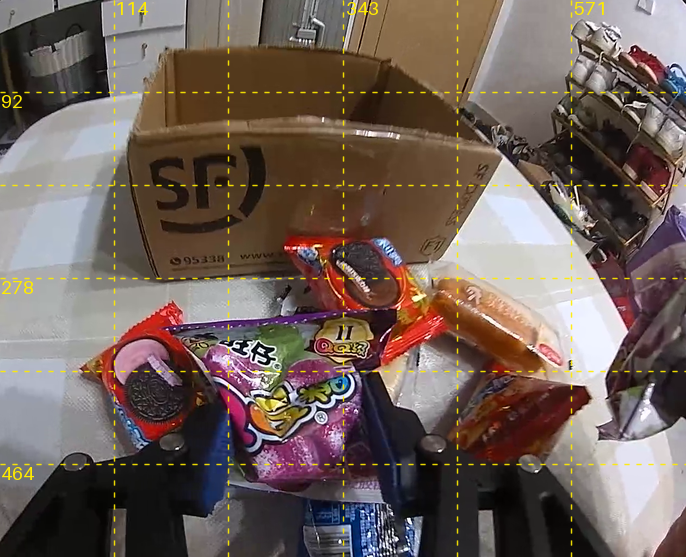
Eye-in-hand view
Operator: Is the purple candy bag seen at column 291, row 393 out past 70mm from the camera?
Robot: yep
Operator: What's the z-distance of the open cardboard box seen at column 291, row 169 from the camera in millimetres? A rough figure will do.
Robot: 162mm
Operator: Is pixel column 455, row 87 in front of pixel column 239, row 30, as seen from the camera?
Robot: nope
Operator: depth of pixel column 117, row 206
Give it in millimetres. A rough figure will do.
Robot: 239mm
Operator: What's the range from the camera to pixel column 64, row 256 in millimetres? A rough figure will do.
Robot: 194mm
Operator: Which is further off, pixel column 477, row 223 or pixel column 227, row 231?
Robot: pixel column 477, row 223
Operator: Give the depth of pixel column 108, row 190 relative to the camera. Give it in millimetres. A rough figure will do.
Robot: 251mm
